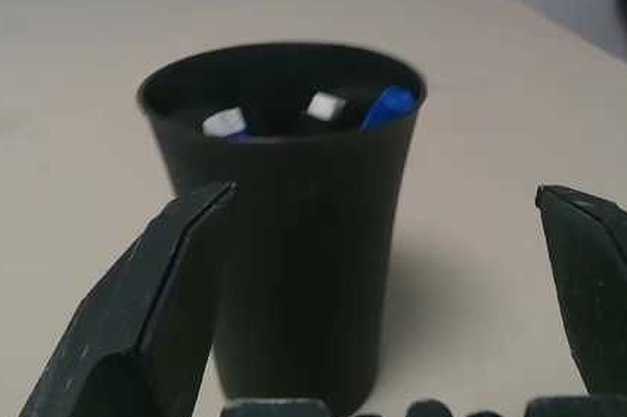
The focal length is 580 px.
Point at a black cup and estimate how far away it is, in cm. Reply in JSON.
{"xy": [314, 196], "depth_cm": 15.0}
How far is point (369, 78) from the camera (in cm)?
19.8
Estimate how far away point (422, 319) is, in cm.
24.4
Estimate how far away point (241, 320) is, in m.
0.176
